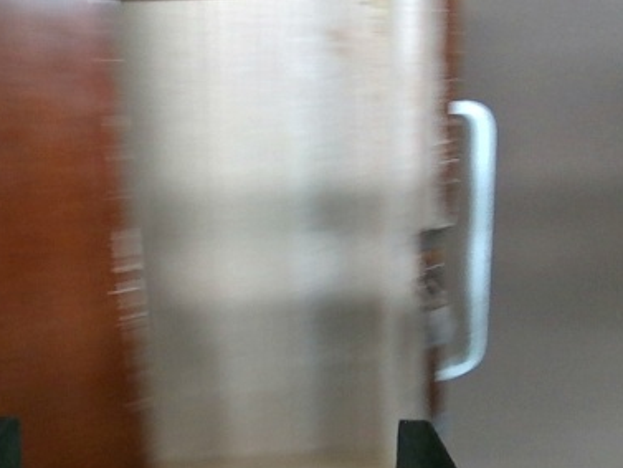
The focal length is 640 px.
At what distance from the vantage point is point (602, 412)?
22.98 inches

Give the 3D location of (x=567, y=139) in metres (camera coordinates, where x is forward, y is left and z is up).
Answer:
(0.513, -0.198, 0.074)

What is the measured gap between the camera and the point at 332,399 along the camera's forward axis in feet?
1.41

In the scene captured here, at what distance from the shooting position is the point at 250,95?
0.37m

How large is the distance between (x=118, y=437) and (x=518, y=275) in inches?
13.82

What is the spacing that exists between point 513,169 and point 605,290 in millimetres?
131

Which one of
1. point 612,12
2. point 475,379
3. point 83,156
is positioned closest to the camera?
point 83,156

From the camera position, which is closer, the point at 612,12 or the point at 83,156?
the point at 83,156

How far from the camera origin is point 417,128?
344mm

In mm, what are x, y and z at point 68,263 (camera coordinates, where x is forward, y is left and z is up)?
(296, 115, -14)

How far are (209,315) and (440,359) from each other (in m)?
0.14

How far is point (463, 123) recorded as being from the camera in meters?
0.37

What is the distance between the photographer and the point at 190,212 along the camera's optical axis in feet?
1.26

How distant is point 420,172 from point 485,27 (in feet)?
0.65

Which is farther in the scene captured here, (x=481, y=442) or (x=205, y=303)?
(x=481, y=442)

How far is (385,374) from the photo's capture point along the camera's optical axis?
41.3 cm

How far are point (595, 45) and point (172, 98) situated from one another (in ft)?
1.08

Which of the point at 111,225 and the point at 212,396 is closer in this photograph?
the point at 111,225

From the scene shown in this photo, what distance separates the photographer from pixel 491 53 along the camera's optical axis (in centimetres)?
49.0

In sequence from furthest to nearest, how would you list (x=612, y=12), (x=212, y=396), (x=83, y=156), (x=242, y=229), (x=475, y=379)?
(x=475, y=379) > (x=612, y=12) > (x=212, y=396) > (x=242, y=229) > (x=83, y=156)

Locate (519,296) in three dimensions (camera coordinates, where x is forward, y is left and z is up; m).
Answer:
(0.548, -0.170, -0.051)

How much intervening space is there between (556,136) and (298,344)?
0.26 m

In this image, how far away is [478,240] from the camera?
389 mm
